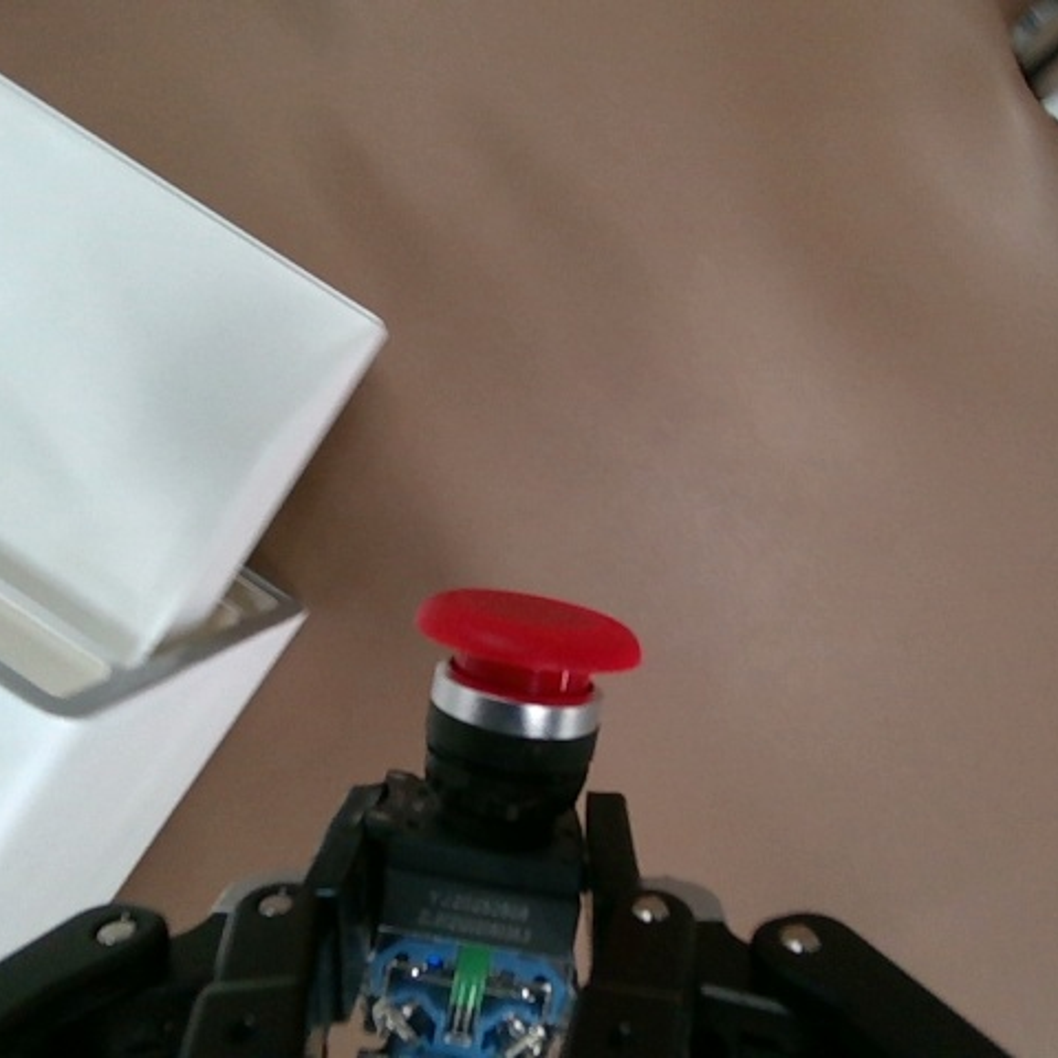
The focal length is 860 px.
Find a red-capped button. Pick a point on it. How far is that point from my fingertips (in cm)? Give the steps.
Where the fingertips would meet: at (491, 843), depth: about 16.4 cm
Red-capped button: at (534, 649), depth: about 13.8 cm
Ahead = object depth - fingertip depth = 13.8 - 16.4 = -2.6 cm
Right of the fingertips: about 0.9 cm
Down from the fingertips: about -4.1 cm
Total distance = sqrt(ahead^2 + right^2 + down^2) = sqrt((-2.6)^2 + 0.9^2 + (-4.1)^2) = 4.9 cm
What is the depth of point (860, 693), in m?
0.546
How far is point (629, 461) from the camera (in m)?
0.542
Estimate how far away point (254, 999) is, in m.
0.093
